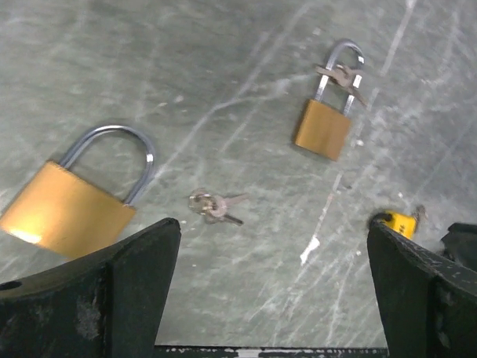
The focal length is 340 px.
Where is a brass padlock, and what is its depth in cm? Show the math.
Location: (63, 215)
Edge pixels: (42, 247), (138, 131)
Size in pixels = √((138 − 42)² + (247 − 131)²) = 151 px
True size ≈ 10.1 cm
Distance = focal length × true size / size in pixels = 340 × 10.1 / 151 = 22.7 cm
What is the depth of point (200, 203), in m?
0.295
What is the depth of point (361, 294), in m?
0.458
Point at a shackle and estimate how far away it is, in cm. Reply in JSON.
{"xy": [94, 132], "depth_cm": 23.4}
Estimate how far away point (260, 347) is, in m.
0.381
